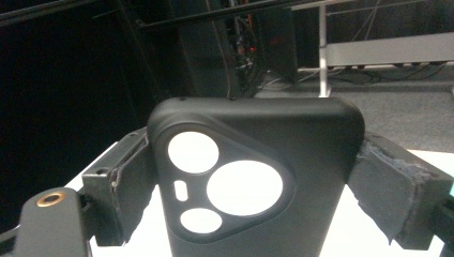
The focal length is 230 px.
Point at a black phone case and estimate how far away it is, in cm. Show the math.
Position in the image: (252, 181)
Edges: (156, 177), (347, 177)
Size in the image = 347 − 156 = 191 px
True size ≈ 7.2 cm
Distance = focal length × true size ÷ size in the image = 230 × 7.2 ÷ 191 = 8.7 cm
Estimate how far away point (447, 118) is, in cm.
127.4
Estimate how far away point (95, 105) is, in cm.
123.4
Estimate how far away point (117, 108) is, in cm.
135.8
